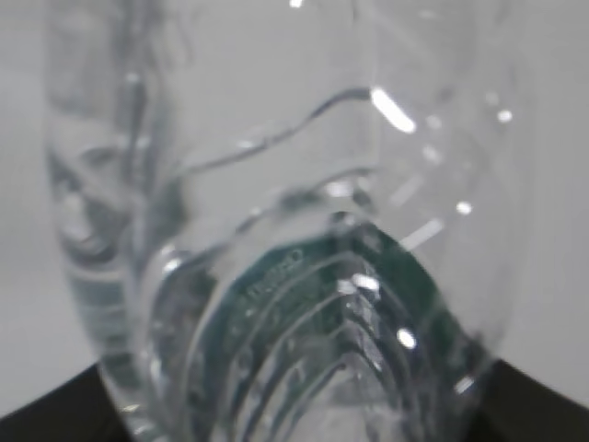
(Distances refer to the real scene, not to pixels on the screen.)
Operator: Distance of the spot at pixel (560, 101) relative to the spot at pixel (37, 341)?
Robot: Straight line: 401 mm.
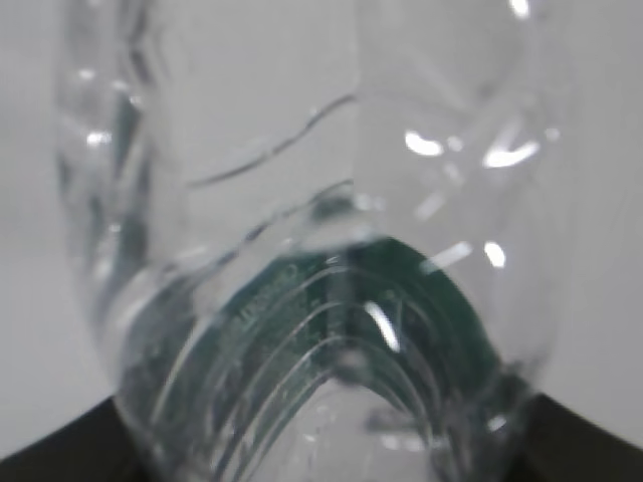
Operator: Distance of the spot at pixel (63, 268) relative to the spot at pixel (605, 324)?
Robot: Straight line: 369 mm.
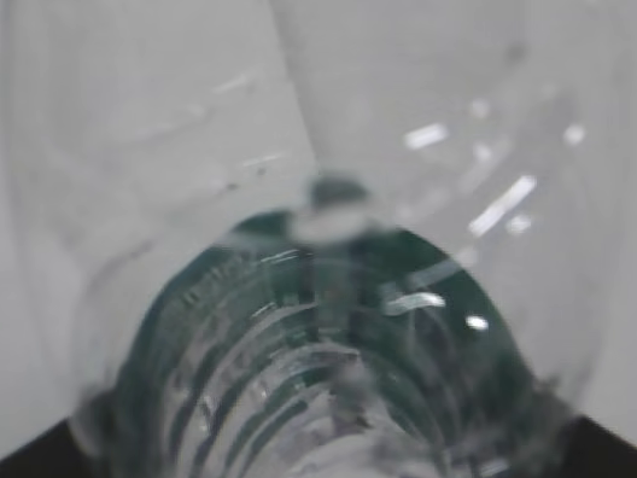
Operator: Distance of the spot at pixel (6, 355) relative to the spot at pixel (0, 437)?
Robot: Straight line: 42 mm.
